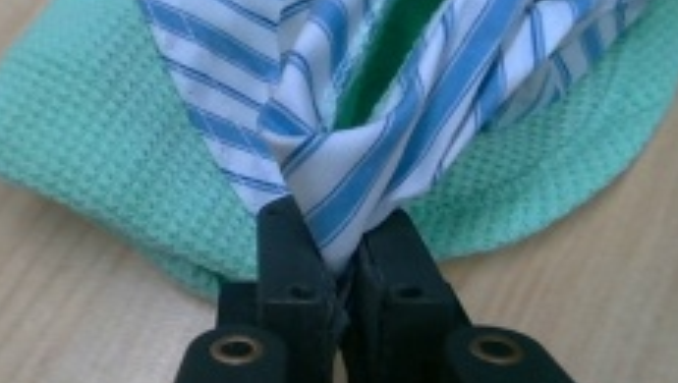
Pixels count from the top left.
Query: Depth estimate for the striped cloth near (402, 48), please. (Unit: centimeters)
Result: roughly 9.8 centimeters
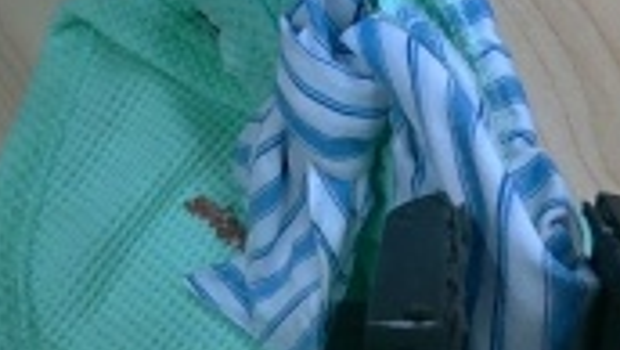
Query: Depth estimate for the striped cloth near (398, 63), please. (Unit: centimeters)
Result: roughly 9.1 centimeters
